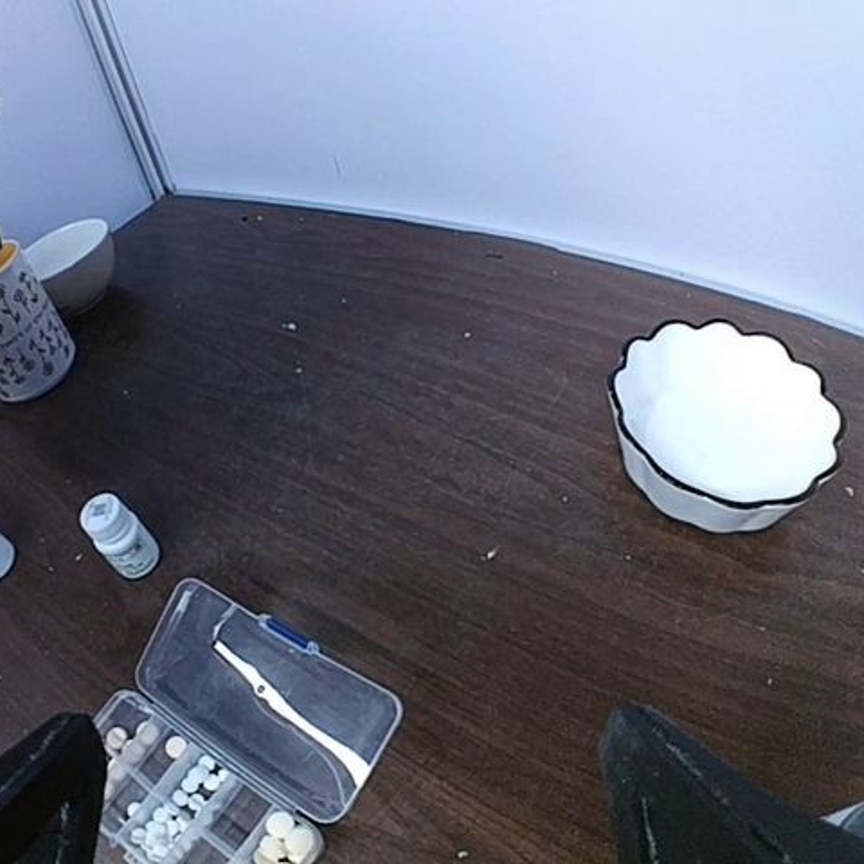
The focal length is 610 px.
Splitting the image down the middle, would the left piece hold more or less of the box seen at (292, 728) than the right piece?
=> More.
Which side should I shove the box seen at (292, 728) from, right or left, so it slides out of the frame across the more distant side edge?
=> Left.
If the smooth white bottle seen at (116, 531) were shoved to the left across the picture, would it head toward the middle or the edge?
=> The edge.
